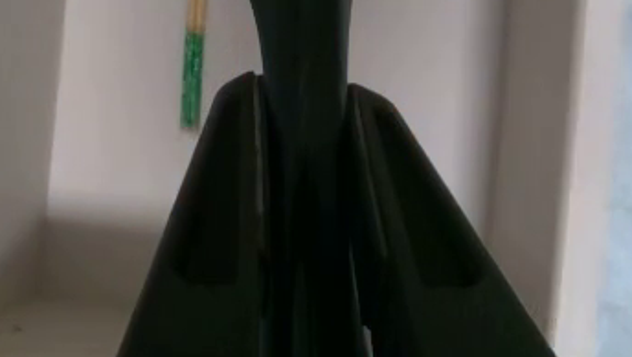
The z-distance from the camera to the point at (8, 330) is 37.5 centimeters.
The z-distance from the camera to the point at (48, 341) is 36.9 centimeters.
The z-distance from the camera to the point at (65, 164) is 44.0 centimeters.
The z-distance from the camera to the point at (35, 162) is 41.6 centimeters.
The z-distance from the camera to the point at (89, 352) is 36.2 centimeters.
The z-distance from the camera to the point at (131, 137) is 43.8 centimeters.
